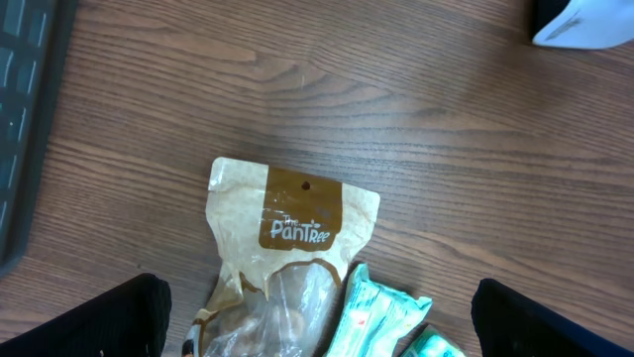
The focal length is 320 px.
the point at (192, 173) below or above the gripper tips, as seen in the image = above
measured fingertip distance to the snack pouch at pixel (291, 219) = 16 cm
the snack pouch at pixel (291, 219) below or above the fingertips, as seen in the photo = above
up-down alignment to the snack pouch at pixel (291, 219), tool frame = 7 cm down
